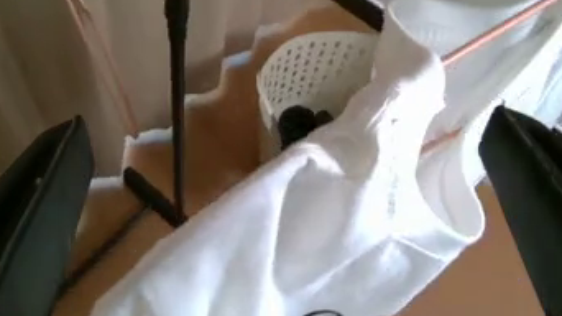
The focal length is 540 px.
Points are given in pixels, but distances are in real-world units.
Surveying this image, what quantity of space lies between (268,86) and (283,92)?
0.114 metres

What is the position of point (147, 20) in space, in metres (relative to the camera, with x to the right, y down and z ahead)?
(-0.273, -0.278, 1.056)

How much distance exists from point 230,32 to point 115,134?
44.1 centimetres

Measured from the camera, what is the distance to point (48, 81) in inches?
37.38

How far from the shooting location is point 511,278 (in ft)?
4.673

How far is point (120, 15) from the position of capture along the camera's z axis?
101.6 cm

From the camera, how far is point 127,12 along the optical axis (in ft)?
3.326

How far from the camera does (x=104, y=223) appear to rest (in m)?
1.325

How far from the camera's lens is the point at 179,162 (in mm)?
1038

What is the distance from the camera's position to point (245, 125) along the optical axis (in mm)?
1539

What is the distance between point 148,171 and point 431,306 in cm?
80.8

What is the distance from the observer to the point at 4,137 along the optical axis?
0.883 m

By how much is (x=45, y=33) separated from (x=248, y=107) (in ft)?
2.582

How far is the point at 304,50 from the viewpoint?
1.357m

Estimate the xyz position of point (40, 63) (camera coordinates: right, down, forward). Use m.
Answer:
(-0.423, -0.166, 0.900)

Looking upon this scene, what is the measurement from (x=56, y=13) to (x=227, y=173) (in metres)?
0.724

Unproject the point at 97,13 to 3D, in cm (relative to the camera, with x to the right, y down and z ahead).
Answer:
(-32.8, -25.6, 92.1)
